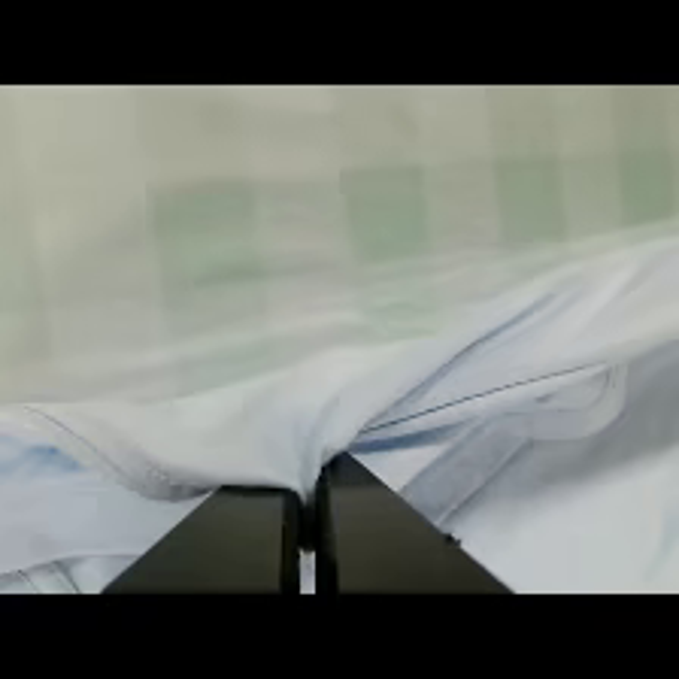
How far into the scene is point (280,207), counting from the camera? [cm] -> 26.9cm
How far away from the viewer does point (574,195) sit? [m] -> 0.334m
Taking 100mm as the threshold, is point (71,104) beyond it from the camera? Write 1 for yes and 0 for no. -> 1
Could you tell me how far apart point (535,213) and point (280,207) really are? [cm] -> 12.3cm
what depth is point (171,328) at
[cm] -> 25.1cm
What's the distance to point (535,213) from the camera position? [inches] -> 12.7in
